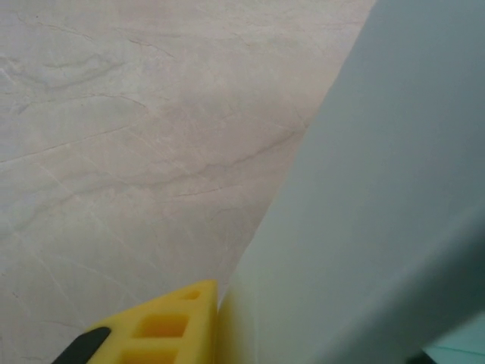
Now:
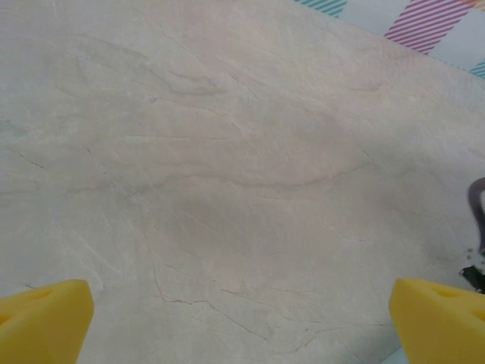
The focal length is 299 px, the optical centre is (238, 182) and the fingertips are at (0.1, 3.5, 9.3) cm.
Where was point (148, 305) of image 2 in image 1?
out of view
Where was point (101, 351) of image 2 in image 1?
out of view
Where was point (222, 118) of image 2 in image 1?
[119, 100]
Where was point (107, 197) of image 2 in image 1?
out of view
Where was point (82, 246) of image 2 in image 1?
out of view
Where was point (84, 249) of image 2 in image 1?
out of view
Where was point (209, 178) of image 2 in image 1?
[100, 191]
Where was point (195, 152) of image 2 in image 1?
[77, 160]
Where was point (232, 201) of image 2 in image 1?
[135, 217]
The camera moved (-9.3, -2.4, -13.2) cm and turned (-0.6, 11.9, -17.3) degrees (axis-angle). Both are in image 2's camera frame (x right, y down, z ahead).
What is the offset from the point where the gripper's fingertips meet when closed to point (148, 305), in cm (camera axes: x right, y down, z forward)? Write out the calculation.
Same point in image 1: out of view, so can't triangulate
Depth ≈ 23.6 cm
Right of the camera = (x - centre x) * depth / focal length = (148 - 238) * 23.6 / 299 = -7.1 cm
Down from the camera = (y - centre y) * depth / focal length = (305 - 182) * 23.6 / 299 = 9.7 cm
From the fingertips = (right, down, depth) - fingertips = (-7.1, 9.7, 23.6) - (0.1, 3.5, 9.3) = (-7.2, 6.2, 14.3) cm
If I closed now, would that point be between the fingertips? no
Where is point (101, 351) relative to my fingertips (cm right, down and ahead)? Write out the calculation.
Same point in image 1: out of view, so can't triangulate
Depth ≈ 21.5 cm
Right of the camera ≈ -9.9 cm
Down from the camera ≈ 12.3 cm
From the fingertips = (right, down, depth) - fingertips = (-9.9, 12.3, 21.5) - (0.1, 3.5, 9.3) = (-10.0, 8.8, 12.2) cm
If I closed now, would that point be between the fingertips? no
